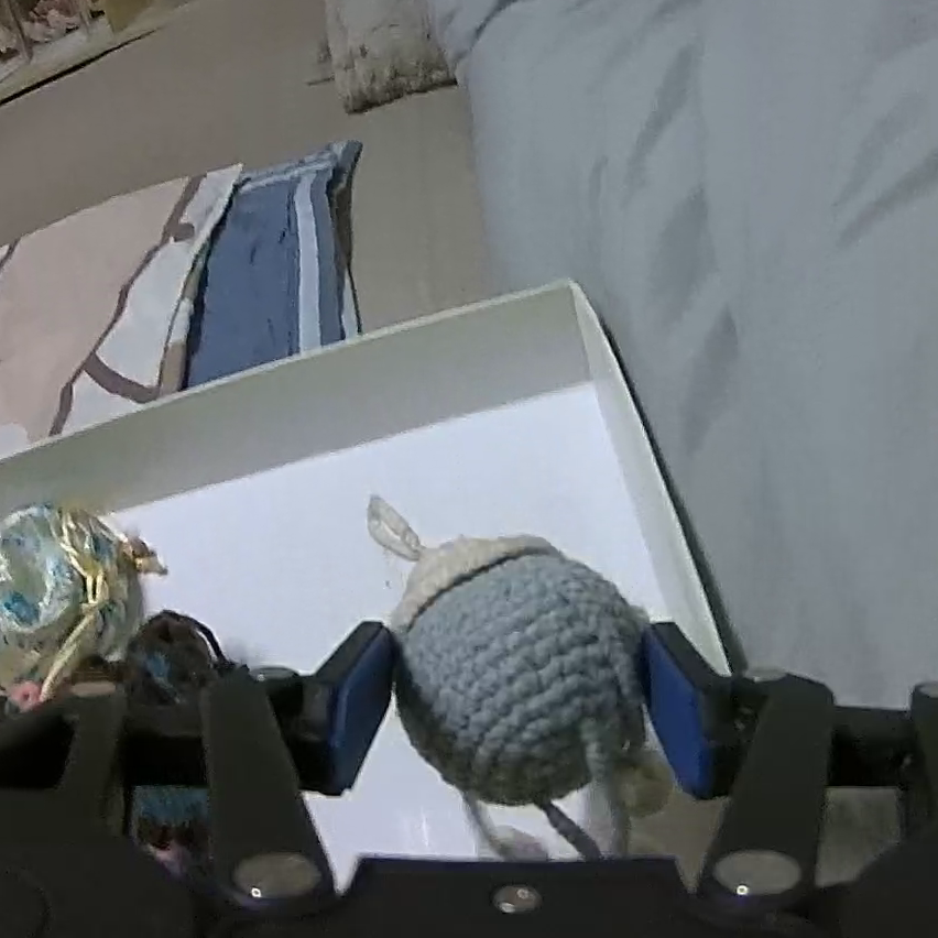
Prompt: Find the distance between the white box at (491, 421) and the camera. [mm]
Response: 329 mm.

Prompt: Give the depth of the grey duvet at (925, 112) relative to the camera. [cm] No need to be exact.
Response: 19 cm.

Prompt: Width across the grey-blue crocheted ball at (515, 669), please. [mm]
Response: 41 mm.

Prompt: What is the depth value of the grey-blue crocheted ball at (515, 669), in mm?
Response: 118 mm.

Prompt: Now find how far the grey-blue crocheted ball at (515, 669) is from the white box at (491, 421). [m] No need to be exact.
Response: 0.22 m.

